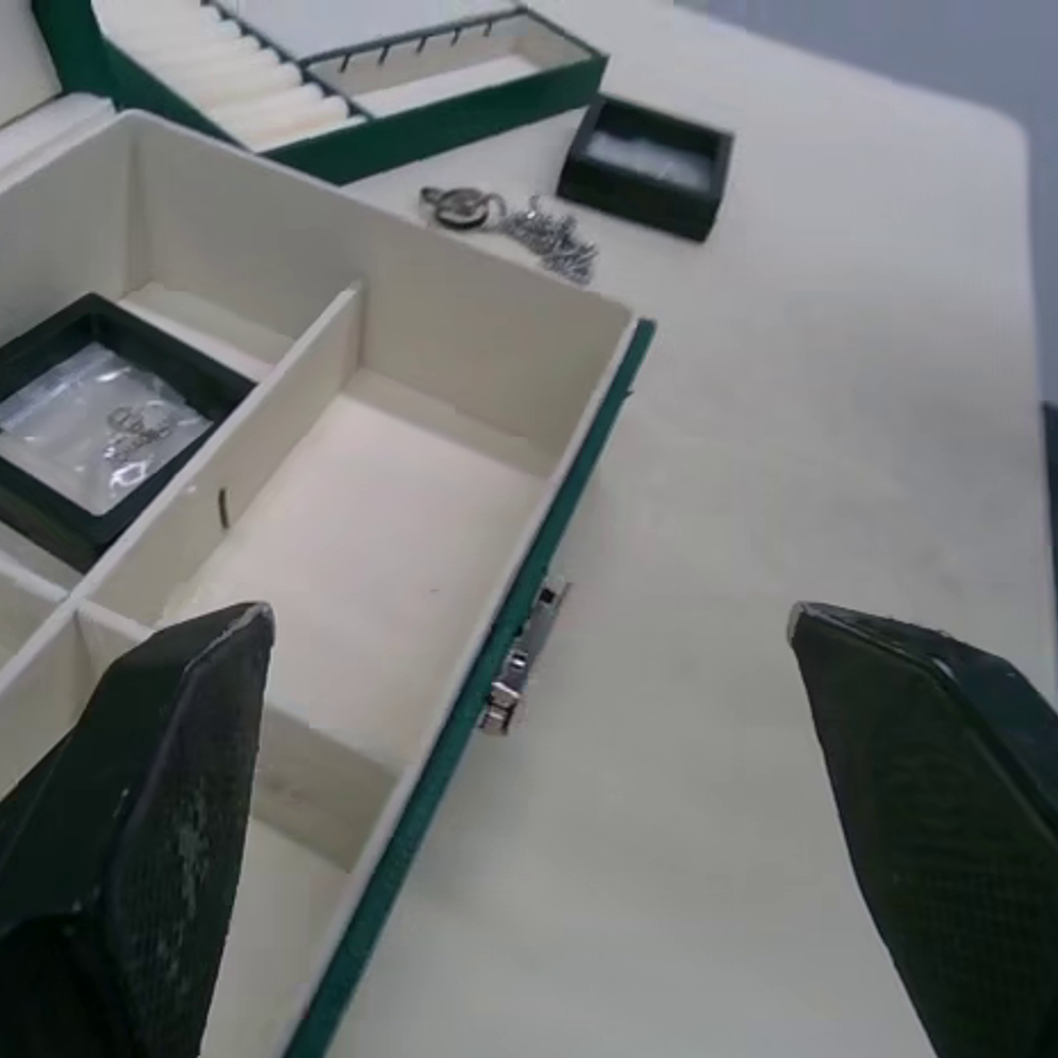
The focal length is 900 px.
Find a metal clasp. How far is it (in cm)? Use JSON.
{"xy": [503, 706], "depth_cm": 17.1}
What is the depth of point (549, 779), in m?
0.22
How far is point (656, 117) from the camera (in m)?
0.41
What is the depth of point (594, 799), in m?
0.22
